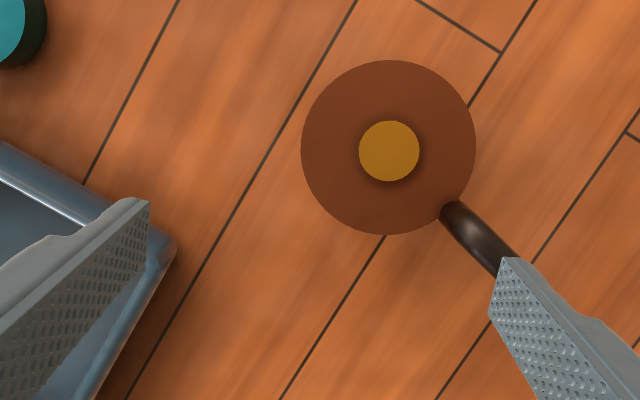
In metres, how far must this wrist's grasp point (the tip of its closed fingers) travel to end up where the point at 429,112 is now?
0.142

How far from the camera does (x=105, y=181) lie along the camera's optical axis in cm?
39.0

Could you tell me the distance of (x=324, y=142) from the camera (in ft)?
1.046

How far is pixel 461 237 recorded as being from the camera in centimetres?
29.4

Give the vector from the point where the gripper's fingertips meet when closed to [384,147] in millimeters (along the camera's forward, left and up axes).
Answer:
(107, -35, 51)

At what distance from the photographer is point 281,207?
1.287 ft

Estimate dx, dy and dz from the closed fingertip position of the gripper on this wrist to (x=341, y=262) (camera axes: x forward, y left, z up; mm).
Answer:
(192, -14, -23)

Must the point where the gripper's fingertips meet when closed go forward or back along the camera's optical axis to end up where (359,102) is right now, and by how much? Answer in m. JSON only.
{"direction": "forward", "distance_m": 0.107}

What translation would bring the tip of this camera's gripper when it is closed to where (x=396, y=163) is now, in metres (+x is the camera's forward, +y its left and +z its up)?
(0.109, -0.042, 0.042)

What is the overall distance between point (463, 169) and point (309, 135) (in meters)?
0.090

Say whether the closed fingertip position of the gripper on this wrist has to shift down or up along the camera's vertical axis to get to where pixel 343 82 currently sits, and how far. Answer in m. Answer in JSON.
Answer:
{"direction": "up", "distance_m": 0.087}

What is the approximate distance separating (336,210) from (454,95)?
93 millimetres

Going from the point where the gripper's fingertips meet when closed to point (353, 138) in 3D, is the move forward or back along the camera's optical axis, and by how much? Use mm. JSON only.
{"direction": "forward", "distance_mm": 111}

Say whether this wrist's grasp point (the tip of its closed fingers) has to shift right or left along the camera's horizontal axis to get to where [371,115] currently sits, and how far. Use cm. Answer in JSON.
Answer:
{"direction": "right", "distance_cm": 2.8}

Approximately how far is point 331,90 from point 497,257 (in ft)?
0.416

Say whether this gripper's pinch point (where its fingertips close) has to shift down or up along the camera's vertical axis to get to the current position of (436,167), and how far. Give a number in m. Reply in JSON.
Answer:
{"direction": "up", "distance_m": 0.040}

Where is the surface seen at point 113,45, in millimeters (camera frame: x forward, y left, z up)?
(372, 137, 103)

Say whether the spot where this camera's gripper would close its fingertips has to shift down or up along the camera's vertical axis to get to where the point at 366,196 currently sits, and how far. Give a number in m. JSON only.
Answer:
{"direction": "up", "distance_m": 0.024}

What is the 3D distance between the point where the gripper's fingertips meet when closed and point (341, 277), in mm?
198

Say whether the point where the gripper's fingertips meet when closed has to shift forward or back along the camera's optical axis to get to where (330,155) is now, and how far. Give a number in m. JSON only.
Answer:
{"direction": "forward", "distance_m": 0.113}
